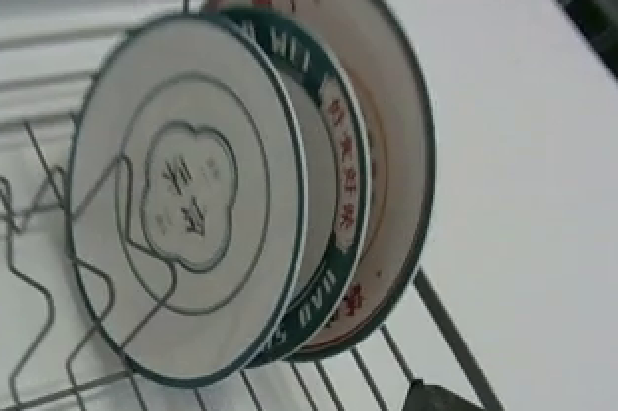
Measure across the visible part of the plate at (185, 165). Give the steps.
Actual span: about 18.0 cm
Edges: (186, 14), (186, 386)
Span in pixels = 386 - 14 = 372 px
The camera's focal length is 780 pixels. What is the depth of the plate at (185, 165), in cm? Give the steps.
Depth = focal length * actual span / span in pixels = 780 * 18.0 / 372 = 37.7 cm
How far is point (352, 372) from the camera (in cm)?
47.8
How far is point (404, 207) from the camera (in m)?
0.336
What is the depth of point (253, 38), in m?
0.380
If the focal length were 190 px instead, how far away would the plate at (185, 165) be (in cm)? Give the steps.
Depth = focal length * actual span / span in pixels = 190 * 18.0 / 372 = 9.2 cm
